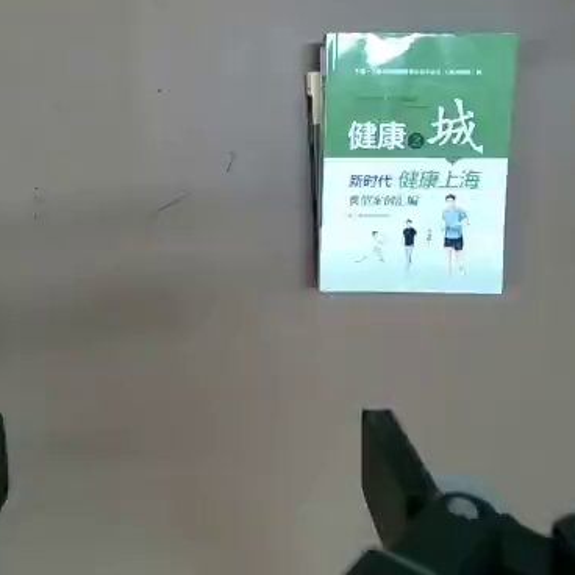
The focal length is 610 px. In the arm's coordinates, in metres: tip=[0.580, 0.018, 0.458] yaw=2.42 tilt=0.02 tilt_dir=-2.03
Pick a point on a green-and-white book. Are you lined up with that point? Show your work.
Green-and-white book: at (413, 160)
Spot straight below the gripper: (217, 213)
Gap right in the picture ~ 0.180 m
Gap up in the picture ~ 0.052 m
Picture right, in the arm's axes = (cos(yaw), sin(yaw)) = (cos(2.42), sin(2.42)) = (-0.751, 0.661)
Picture up, in the arm's axes = (-sin(yaw), cos(yaw)) = (-0.661, -0.751)
Move = gap right * picture right + gap up * picture up = 0.180 * (-0.751, 0.661) + 0.052 * (-0.661, -0.751) = (-0.170, 0.080) m
Target = tip + move = (0.580, 0.018) + (-0.170, 0.080) = (0.410, 0.098) m
Distance to move = sqrt((-0.170)**2 + 0.080**2) = 0.188 m
Lined up (within 0.02 m)? 0.188 >= 0.02, so no
